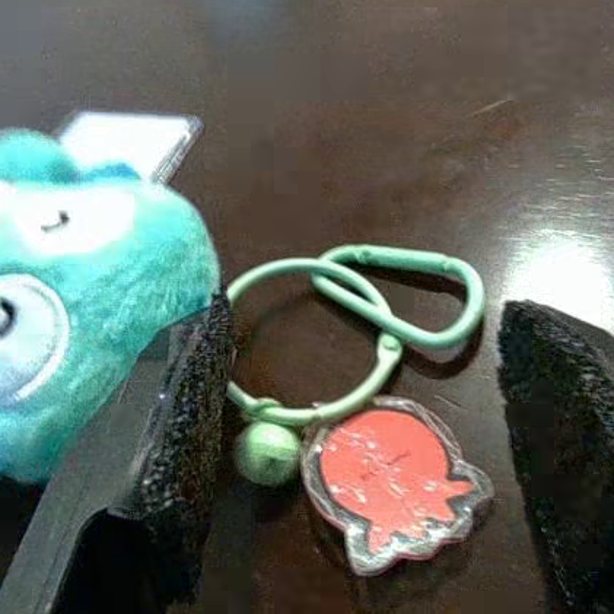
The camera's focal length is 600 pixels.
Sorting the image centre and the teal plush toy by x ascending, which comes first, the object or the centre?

the object

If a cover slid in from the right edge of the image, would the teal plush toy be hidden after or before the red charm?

after

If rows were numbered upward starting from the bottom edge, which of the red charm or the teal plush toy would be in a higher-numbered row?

the teal plush toy

